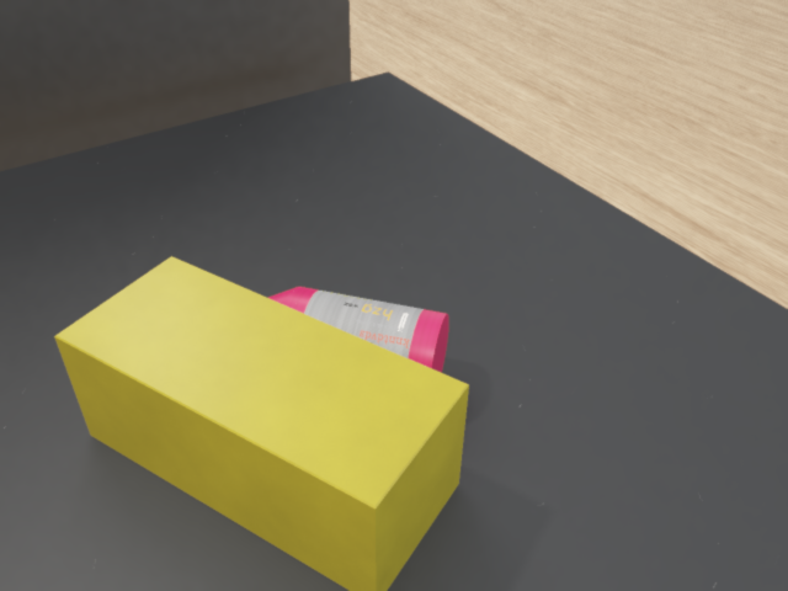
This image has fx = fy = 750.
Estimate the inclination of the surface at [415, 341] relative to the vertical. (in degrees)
58°

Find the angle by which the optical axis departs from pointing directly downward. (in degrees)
51°

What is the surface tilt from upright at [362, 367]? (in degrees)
90°

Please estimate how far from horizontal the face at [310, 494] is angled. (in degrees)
90°

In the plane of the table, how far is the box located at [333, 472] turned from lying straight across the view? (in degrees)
32°

